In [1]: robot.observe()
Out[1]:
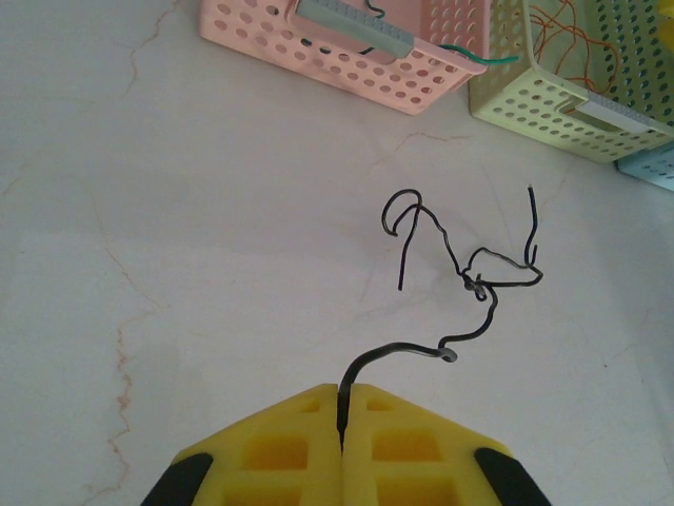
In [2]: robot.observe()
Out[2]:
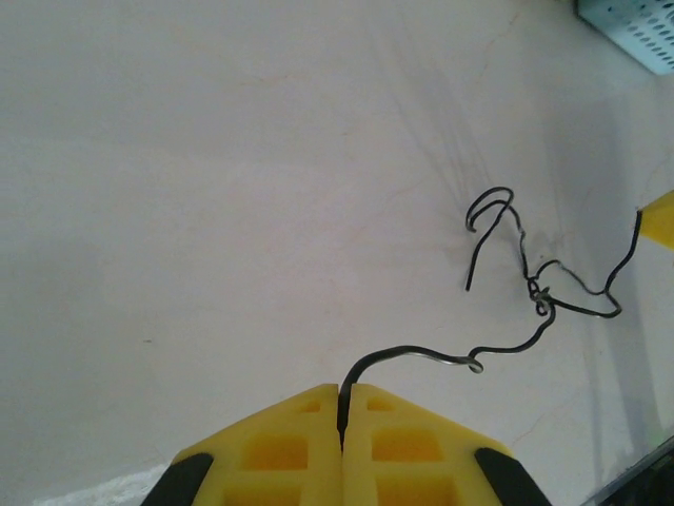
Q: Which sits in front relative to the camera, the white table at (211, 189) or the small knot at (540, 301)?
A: The white table
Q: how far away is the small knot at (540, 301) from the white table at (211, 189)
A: ~26.3 centimetres
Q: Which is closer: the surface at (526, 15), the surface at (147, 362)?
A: The surface at (147, 362)
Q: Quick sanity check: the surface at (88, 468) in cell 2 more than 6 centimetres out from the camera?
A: Yes
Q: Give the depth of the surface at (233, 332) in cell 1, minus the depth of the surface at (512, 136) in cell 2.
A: -4.4 centimetres
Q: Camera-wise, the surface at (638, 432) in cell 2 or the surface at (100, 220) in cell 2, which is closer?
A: The surface at (100, 220) in cell 2
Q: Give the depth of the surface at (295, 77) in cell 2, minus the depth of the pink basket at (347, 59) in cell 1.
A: -9.7 centimetres
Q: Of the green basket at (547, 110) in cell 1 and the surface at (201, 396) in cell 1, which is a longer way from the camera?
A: The green basket at (547, 110) in cell 1
